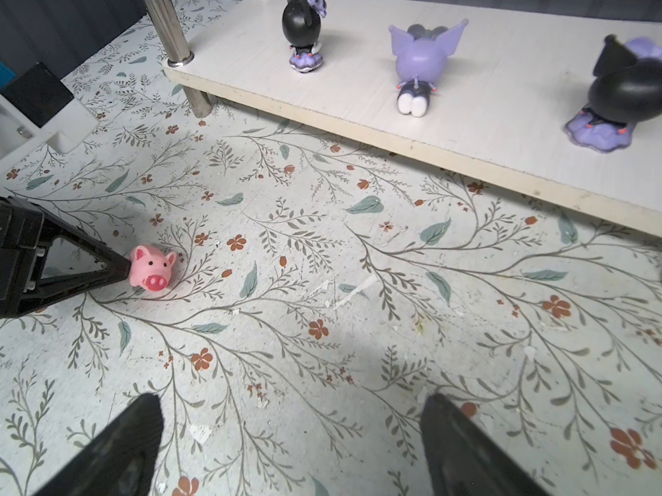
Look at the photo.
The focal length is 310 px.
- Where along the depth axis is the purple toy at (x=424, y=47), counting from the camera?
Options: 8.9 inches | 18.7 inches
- 8.9 inches
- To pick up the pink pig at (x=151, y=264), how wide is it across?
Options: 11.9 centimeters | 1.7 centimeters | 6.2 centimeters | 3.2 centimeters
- 3.2 centimeters
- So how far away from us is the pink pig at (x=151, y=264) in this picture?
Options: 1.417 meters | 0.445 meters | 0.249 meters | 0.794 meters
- 0.249 meters
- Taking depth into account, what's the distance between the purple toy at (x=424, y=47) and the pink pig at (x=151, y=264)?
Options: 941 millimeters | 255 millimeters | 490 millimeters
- 255 millimeters
